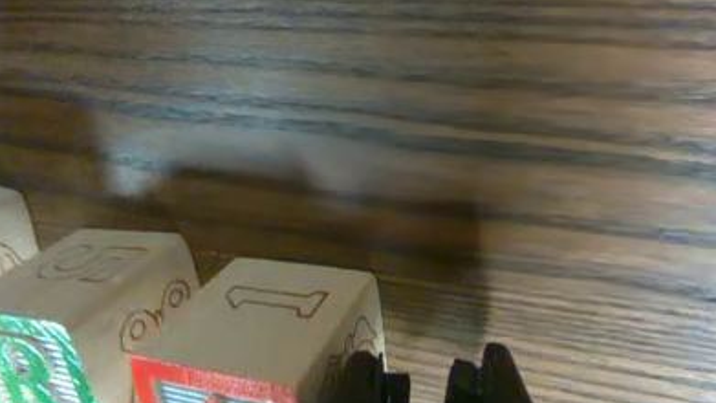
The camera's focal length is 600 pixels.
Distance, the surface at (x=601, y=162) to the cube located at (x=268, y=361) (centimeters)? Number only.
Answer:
6
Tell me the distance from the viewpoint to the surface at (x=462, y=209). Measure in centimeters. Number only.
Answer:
10
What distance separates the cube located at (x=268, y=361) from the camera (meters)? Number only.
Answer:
0.09
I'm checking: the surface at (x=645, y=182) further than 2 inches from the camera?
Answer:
Yes.
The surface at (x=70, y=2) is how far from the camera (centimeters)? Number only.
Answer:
11
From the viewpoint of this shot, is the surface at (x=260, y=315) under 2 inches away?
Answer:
No.
